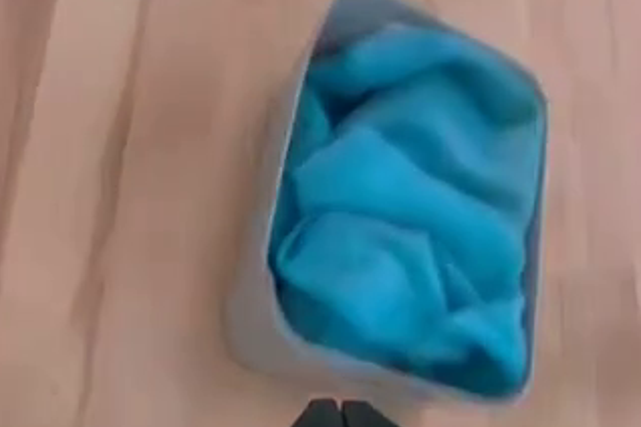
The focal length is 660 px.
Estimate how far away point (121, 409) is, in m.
0.309
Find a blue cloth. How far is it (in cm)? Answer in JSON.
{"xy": [418, 141], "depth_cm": 33.0}
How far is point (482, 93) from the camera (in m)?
0.337
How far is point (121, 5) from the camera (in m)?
0.355
